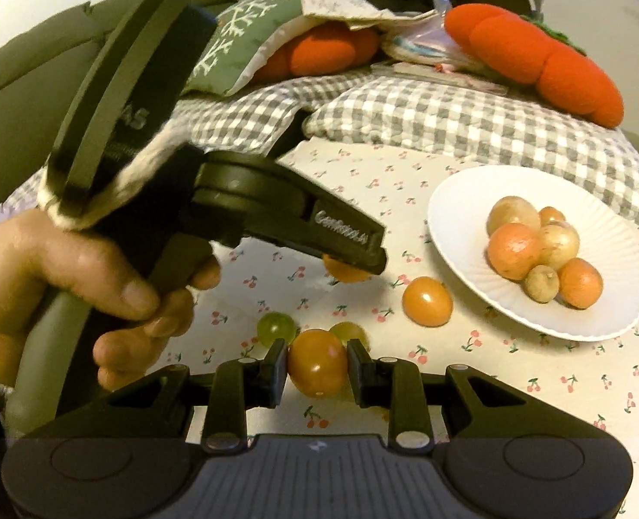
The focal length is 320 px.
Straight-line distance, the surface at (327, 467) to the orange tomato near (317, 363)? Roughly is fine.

The orange tomato near (317, 363) lies at a distance from the surface at (327, 467) of about 78 mm.

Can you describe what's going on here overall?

A black two-fingered gripper holds a small orange tomato above a cream cloth printed with cherries, with a few more orange and green ones lying nearby. A hand grips another handheld device on the left, and a white plate on the right holds several small round fruits or vegetables. Behind them are checked fabric, a green cushion and plush orange carrot-like shapes.

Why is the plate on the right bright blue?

It isn't blue; the plate is white.

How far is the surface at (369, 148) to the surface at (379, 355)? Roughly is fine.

The actual distance between the surface at (369, 148) and the surface at (379, 355) is close to 299 mm.

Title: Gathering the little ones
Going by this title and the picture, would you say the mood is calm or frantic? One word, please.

Calm

